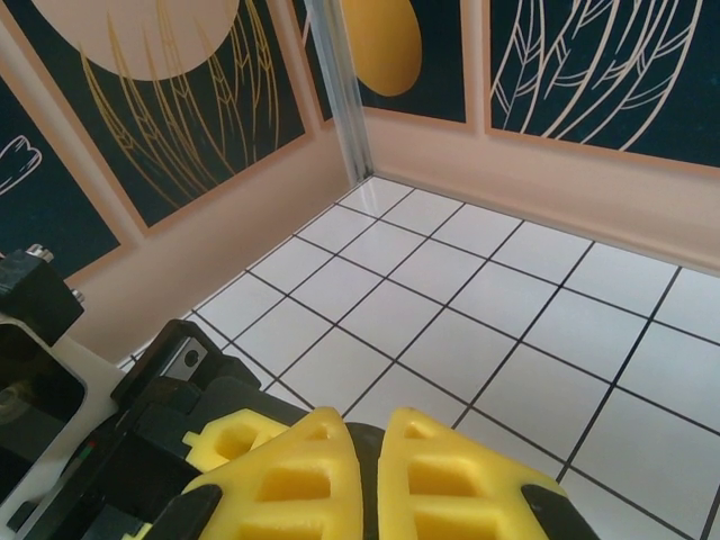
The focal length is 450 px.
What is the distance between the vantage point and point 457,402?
45.6cm

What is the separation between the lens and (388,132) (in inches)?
31.08

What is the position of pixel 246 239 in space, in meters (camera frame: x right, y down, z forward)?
(-0.192, -0.061, 0.756)

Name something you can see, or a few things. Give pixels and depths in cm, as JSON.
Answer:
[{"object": "silver post", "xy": [335, 91], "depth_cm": 76.9}]

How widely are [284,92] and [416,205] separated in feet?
0.92

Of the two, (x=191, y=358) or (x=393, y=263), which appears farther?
(x=393, y=263)

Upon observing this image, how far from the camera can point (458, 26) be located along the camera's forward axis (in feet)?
1.90

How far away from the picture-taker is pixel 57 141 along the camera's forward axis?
520 millimetres

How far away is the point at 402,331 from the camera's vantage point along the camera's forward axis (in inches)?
21.29

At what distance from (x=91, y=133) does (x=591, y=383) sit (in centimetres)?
63.6

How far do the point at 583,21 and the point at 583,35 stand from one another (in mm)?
13

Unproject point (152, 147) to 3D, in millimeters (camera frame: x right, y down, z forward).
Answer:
(-281, -172, 599)

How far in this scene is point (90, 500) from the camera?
0.391ft

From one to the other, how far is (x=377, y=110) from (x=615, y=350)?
538mm

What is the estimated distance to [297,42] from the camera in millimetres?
697

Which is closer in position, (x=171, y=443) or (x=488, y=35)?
(x=171, y=443)

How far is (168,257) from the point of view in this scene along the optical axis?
66.8cm

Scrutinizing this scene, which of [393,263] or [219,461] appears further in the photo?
[393,263]
